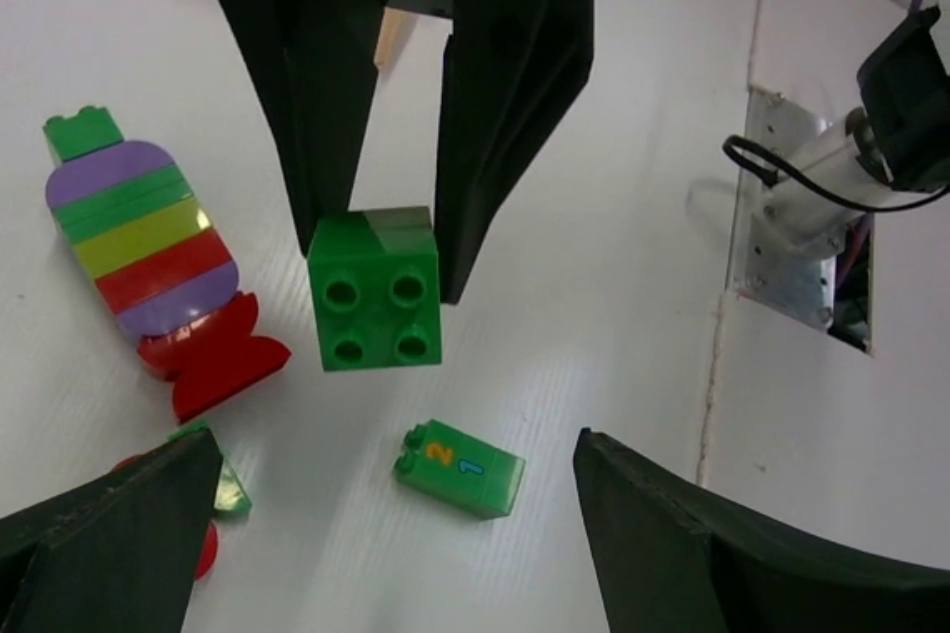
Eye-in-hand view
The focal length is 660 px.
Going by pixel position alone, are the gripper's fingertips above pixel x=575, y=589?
yes
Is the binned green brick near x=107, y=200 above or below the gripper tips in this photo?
above
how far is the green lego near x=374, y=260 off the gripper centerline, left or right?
0.5 centimeters to the left
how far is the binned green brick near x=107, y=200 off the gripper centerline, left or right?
14.5 centimeters to the left
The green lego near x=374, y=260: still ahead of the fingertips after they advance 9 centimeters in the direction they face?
no
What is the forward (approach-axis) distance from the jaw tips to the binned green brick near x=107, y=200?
18.5 centimeters
